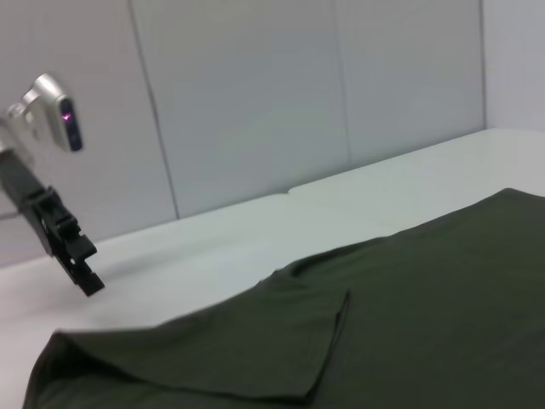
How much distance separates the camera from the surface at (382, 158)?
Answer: The depth is 1103 millimeters.
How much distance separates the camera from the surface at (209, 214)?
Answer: The depth is 897 millimeters.
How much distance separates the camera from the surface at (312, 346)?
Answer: The depth is 441 millimeters.
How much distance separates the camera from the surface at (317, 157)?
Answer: The depth is 1018 millimeters.
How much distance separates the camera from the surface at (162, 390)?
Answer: The depth is 413 millimeters.
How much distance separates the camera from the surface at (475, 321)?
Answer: The depth is 447 millimeters.
